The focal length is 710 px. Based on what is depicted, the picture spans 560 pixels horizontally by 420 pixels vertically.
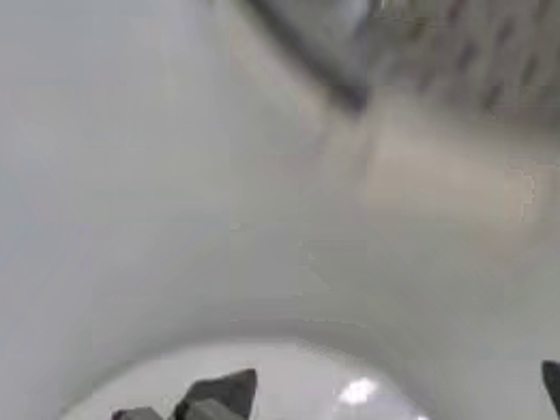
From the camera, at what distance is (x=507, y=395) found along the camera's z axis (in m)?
0.492

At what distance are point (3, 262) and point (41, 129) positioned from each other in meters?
0.083

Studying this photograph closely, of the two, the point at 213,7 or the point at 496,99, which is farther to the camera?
the point at 213,7

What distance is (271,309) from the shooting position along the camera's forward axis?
1.533 feet

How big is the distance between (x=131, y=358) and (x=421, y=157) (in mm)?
258

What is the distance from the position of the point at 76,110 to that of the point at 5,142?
0.045 meters

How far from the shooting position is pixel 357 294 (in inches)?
18.72

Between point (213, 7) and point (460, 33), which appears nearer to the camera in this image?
point (460, 33)

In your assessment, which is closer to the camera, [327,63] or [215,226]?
[327,63]

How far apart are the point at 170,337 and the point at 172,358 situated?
0.019 meters

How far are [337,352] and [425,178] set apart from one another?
21.7cm

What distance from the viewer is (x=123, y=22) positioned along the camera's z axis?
1.496ft

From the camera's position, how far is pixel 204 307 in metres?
0.461

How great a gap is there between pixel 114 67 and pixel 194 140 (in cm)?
6.5

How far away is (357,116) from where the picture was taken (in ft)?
1.061

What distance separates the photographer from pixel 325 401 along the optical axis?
1.523 feet

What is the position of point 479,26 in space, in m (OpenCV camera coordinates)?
(0.099, -0.091, 0.341)

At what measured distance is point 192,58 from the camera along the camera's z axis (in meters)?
0.462

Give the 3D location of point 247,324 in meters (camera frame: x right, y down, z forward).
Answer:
(-0.020, 0.074, 0.465)

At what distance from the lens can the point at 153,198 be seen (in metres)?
0.458

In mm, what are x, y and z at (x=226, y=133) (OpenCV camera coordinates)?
(-33, -49, 464)
